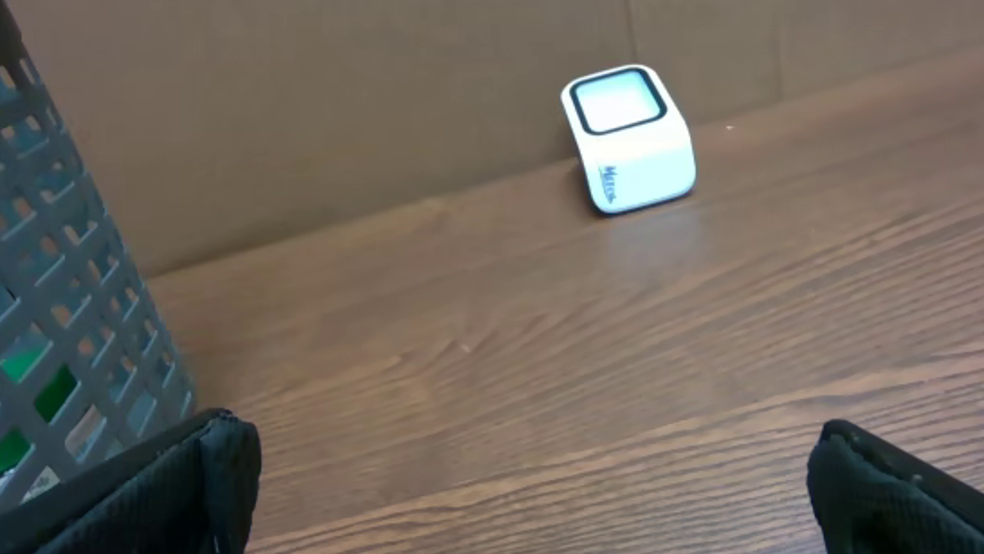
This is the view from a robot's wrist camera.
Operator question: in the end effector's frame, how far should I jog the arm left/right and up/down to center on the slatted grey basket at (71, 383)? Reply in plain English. The sideways and vertical offset from the gripper's axis to the slatted grey basket at (71, 383) is 201 millimetres to the left and 97 millimetres down.
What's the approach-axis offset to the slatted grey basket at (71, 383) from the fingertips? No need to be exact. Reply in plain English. Counting only the direction the gripper points, the slatted grey basket is ahead of the jaw tips by 129 millimetres.
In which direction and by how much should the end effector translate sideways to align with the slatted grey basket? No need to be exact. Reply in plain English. The side-to-side move that centers the gripper on the slatted grey basket is 201 millimetres to the left.
